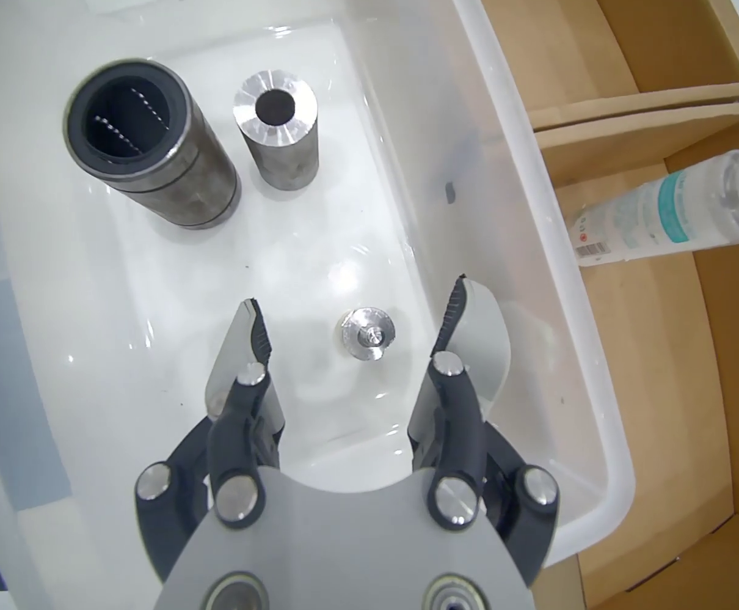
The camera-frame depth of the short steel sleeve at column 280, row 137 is 13 cm.
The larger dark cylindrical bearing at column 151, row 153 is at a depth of 10 cm.
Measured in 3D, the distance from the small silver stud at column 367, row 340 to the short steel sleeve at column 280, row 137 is 10 cm.
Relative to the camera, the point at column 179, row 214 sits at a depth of 14 cm.
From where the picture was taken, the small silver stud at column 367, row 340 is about 14 cm away.
